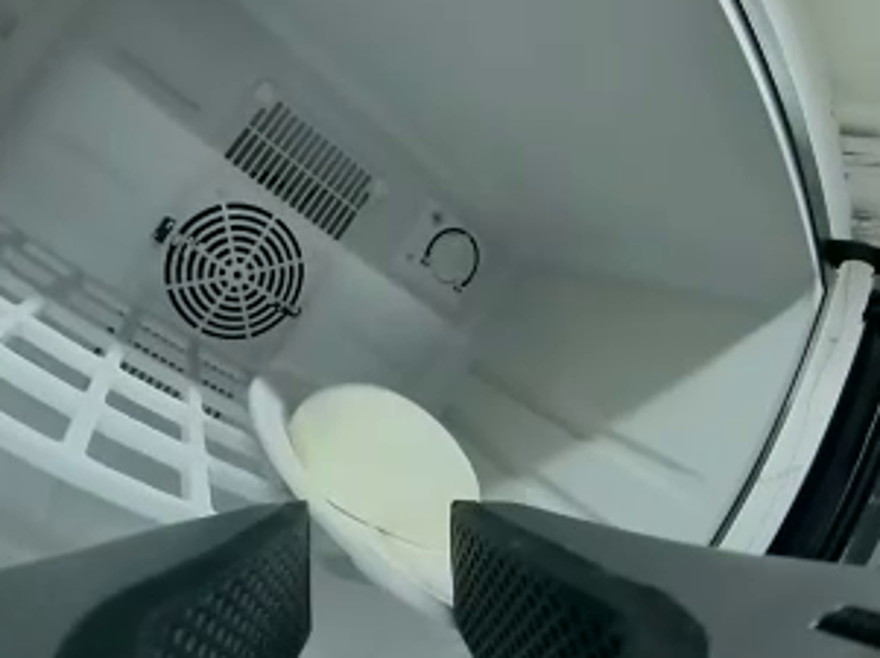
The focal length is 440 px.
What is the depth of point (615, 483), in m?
0.197
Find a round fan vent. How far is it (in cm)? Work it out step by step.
Location: (232, 267)
Opposite edges: (168, 293), (302, 248)
Size in the image = √((302 − 168)² + (293 − 248)²) = 141 px
Physical size ≈ 8.3 cm
Distance from the camera = focal length × physical size ÷ size in the image = 440 × 8.3 ÷ 141 = 25.9 cm
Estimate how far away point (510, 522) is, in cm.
8.3
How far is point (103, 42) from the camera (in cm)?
20.1
